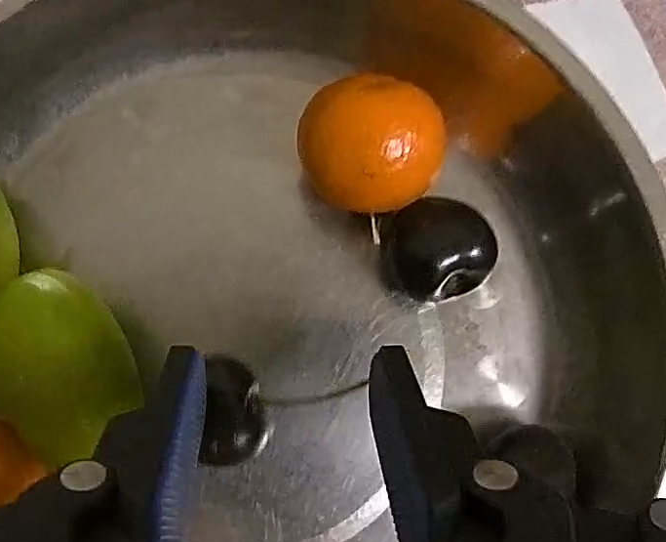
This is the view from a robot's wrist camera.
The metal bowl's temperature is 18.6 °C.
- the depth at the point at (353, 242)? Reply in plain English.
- Depth: 0.164 m.
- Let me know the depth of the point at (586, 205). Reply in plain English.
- I'd say 0.149 m.
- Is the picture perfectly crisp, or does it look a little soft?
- It looks a little soft, with fine detail somewhat smeared.
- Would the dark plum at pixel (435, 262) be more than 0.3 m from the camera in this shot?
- no
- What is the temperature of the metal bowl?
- The metal bowl's temperature is 18.6 °C.
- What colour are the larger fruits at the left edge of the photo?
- Bright green
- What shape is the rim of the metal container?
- Curved, like part of a circle
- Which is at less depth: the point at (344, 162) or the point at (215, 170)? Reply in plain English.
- It looks like the point at (344, 162) is nearer.
